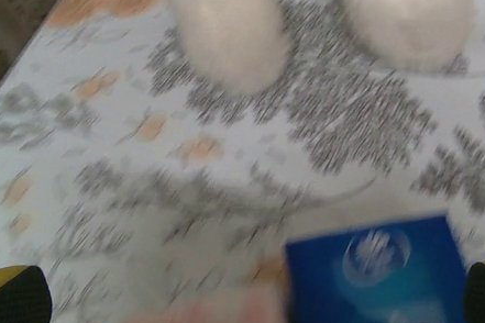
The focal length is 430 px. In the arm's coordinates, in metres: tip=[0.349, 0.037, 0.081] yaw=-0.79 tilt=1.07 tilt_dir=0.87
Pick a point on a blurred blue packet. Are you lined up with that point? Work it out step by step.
Blurred blue packet: pixel (375, 309)
Where the gripper would land if it went straight down: (276, 319)
Offset right in the image: about 0.028 m
Offset up in the image: about 0.002 m
Image right, in the arm's axes = (cos(yaw), sin(yaw)) = (cos(-0.79), sin(-0.79)) = (0.704, -0.710)
Image up, in the arm's axes = (-sin(yaw), cos(yaw)) = (0.710, 0.704)
Move = offset right * image right + offset up * image up = 0.028 * (0.704, -0.710) + 0.002 * (0.710, 0.704) = (0.021, -0.018) m
Target = tip + move = (0.349, 0.037) + (0.021, -0.018) = (0.370, 0.019) m
Length of the move = sqrt(0.021^2 + (-0.018)^2) = 0.028 m
Lined up (within 0.02 m)? 0.028 >= 0.02, so no
